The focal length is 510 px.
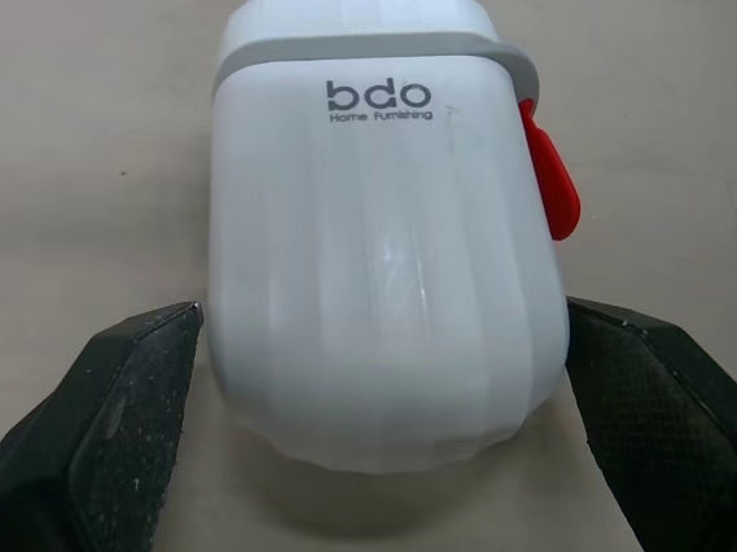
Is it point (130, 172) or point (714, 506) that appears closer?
point (714, 506)

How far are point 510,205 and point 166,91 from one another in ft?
0.350

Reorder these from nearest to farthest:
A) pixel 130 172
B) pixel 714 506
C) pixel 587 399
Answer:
1. pixel 714 506
2. pixel 587 399
3. pixel 130 172

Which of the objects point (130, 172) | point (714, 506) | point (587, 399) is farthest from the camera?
point (130, 172)

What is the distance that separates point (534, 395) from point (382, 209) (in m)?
0.037

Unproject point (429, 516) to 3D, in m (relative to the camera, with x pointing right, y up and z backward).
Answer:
(0.011, -0.044, -0.091)

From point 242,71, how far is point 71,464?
0.251 feet

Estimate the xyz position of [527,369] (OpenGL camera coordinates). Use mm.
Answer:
(23, -14, -74)

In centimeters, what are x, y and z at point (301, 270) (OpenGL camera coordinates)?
(-1.0, 0.1, -7.8)

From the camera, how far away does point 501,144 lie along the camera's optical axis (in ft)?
0.301

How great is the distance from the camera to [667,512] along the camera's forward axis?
6.9cm

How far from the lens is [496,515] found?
0.090 meters

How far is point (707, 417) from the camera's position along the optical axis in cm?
6.2

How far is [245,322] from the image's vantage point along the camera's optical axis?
0.075m

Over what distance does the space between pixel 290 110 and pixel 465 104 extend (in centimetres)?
3.2

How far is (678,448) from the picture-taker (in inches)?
2.61

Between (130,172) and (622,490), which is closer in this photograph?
(622,490)

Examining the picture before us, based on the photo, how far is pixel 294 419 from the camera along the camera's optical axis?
2.86 inches

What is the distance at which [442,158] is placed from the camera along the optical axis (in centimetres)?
8.8

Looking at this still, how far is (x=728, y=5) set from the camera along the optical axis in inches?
6.83

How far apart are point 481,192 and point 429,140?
0.53 inches

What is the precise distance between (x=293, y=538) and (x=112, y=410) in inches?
1.72
